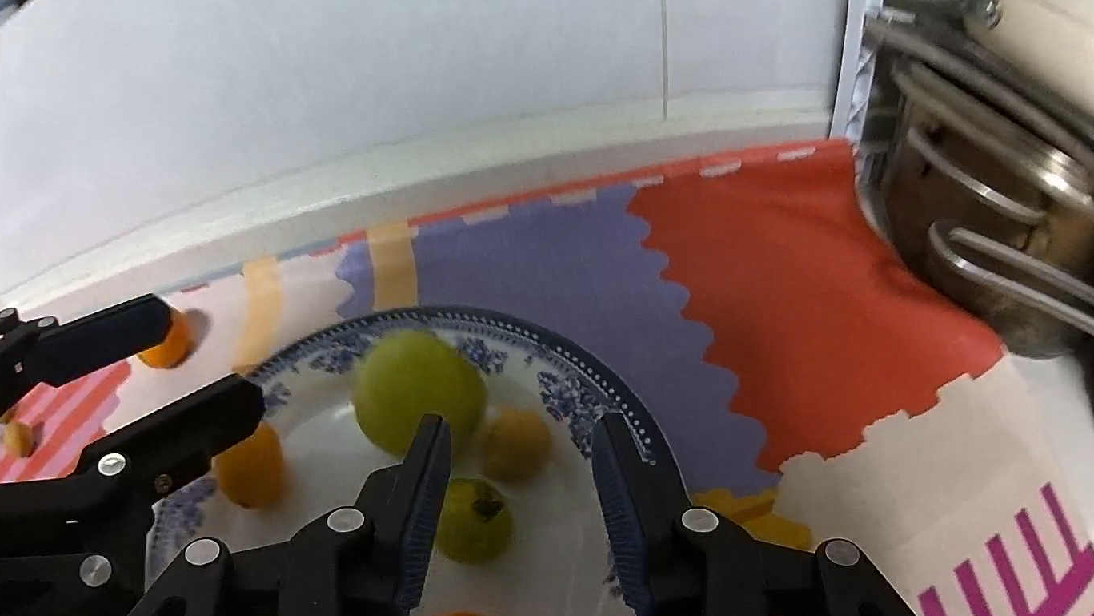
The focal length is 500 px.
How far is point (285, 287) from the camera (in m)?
0.275
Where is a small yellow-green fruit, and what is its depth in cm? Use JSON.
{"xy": [474, 521], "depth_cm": 14.4}
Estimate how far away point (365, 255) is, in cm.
27.8
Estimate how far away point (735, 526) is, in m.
0.073
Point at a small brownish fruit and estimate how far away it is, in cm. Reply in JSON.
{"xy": [518, 444], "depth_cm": 17.2}
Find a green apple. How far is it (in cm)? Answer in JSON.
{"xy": [418, 388], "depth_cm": 16.1}
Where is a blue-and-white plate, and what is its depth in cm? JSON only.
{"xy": [595, 384], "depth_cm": 19.0}
